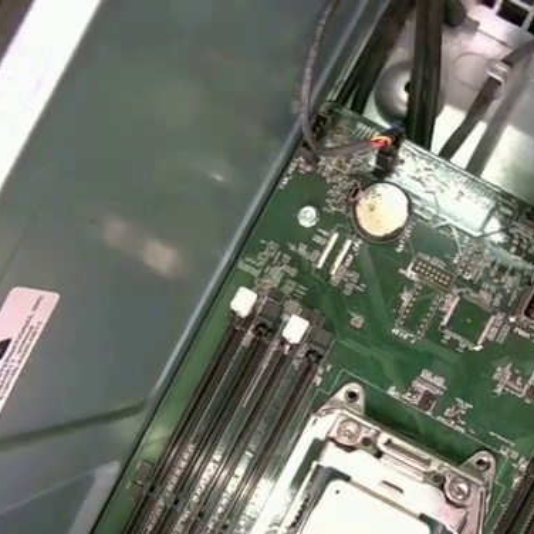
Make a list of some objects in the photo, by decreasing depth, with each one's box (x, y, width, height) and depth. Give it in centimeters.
black cable: [439, 75, 62, 84]; 22.8 cm
black cable: [351, 0, 64, 112]; 22.7 cm
black cable: [406, 0, 37, 148]; 22.3 cm
black cable: [300, 0, 74, 156]; 17.7 cm

